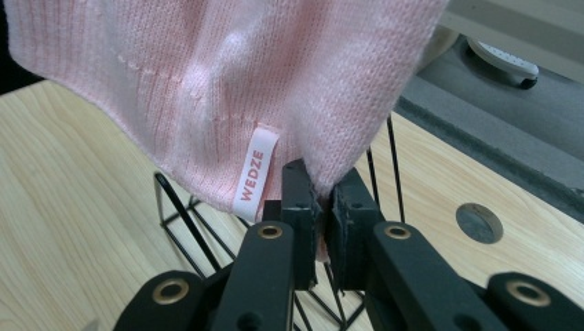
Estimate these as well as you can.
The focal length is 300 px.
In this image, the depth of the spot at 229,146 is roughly 0.135 meters.
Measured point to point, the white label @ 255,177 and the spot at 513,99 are 1.709 meters apart.
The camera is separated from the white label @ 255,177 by 0.133 meters.
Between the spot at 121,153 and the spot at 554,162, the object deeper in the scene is the spot at 554,162.
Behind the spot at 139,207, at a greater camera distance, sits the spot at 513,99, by 1.108 meters.
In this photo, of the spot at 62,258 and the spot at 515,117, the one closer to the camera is the spot at 62,258.
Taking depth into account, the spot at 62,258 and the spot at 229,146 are 0.252 meters apart.
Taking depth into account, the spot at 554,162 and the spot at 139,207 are 1.496 meters apart.
